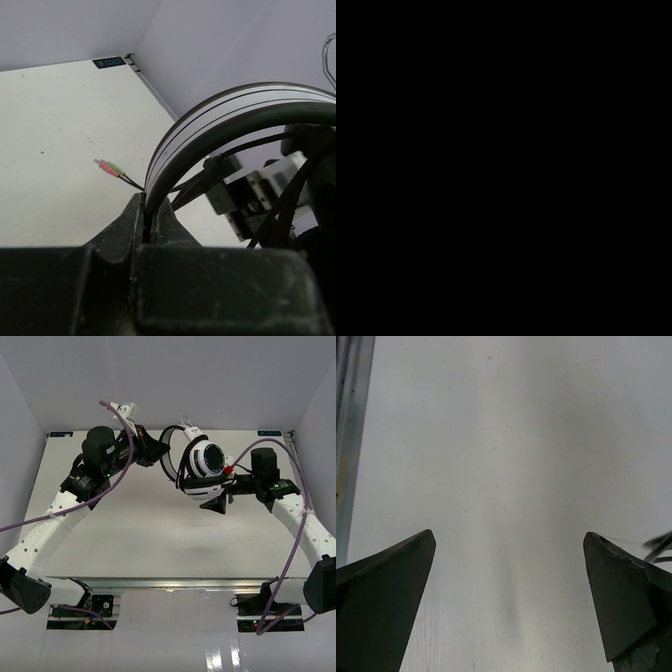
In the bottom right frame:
Question: Check whether the metal rail at (341, 462) sits less than 80 cm away from the jaw tips.
Answer: yes

